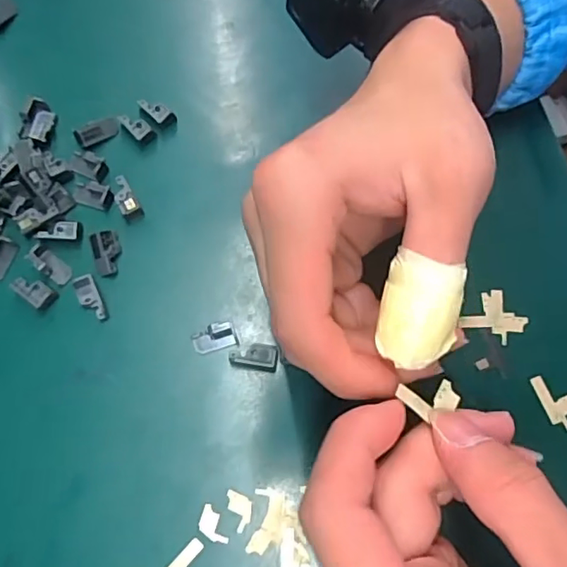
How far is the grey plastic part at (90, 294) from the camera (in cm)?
26.8
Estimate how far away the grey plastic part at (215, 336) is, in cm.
26.3
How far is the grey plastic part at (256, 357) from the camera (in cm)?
25.9
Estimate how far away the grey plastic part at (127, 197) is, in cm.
28.1
